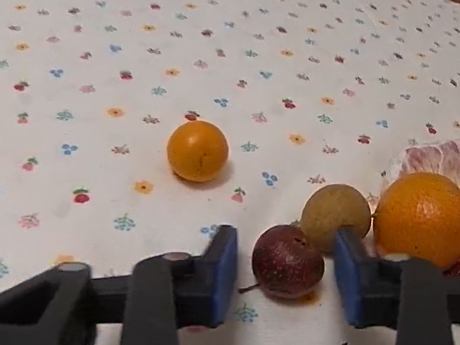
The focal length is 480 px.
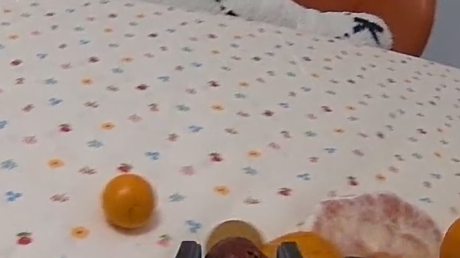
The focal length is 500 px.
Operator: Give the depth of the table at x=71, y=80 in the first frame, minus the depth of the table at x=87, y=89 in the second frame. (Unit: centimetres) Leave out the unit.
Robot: -9.0
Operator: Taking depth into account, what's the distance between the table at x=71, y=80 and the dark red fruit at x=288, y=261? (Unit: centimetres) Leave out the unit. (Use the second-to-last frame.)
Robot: 15.0
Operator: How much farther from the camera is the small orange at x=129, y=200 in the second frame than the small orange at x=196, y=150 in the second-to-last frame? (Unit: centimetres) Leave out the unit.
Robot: 3.2
